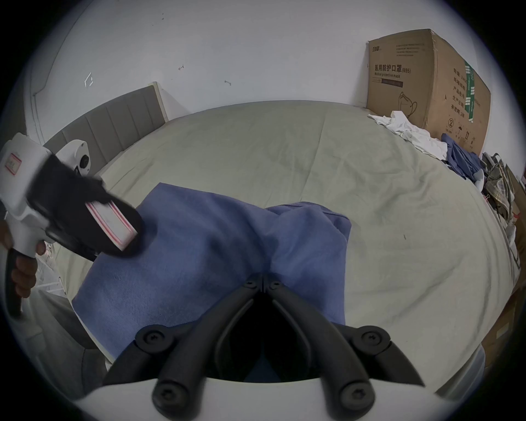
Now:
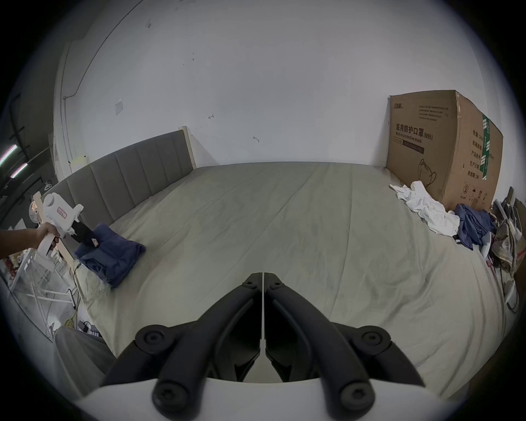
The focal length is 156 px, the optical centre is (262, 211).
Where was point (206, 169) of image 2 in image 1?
[179, 119]
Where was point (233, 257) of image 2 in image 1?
[190, 162]
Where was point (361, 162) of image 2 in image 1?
[340, 101]
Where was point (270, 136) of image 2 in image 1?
[242, 79]
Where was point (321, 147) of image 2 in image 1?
[296, 86]
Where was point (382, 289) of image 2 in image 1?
[368, 176]
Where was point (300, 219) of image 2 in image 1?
[267, 128]
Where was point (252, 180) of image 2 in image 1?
[222, 115]
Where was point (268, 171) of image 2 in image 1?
[240, 108]
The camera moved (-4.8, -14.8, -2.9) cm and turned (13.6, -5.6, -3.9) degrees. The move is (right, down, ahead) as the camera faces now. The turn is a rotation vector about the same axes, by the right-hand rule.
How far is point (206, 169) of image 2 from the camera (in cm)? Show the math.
Same point in image 1: (179, 119)
Lens distortion: too large to triangulate
Estimated depth ≈ 111.5 cm
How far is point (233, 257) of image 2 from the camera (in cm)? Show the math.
Same point in image 1: (190, 162)
Lens distortion: too large to triangulate
Estimated depth ≈ 35.5 cm
